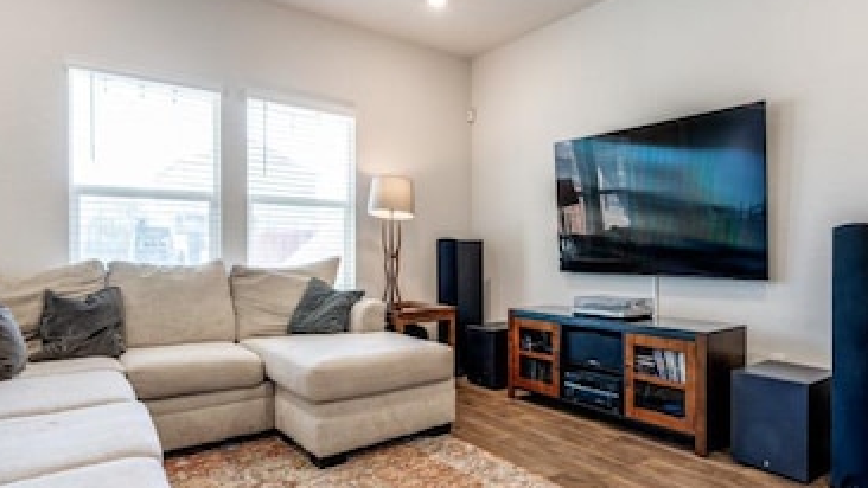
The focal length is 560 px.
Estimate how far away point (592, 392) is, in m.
3.165
